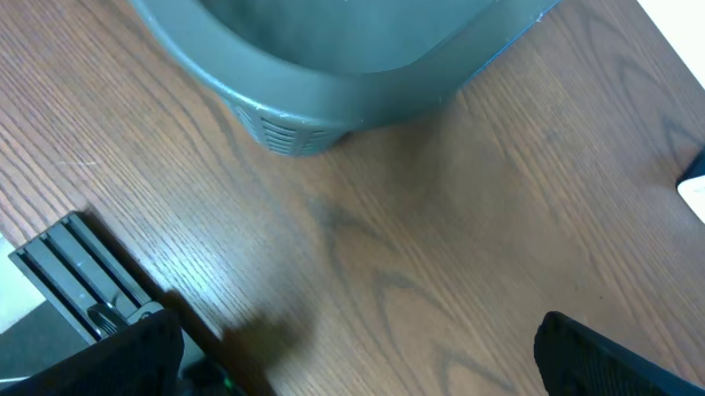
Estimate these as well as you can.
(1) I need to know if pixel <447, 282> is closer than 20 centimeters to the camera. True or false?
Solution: False.
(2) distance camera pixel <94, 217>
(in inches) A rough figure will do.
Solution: 14 inches.
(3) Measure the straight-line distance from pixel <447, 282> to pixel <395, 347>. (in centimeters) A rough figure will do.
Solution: 9 centimeters.
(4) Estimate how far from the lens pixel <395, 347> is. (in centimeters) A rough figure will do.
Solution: 40 centimeters.
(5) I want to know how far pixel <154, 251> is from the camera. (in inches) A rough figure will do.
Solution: 14 inches.
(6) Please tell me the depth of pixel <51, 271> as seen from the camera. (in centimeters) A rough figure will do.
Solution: 33 centimeters.
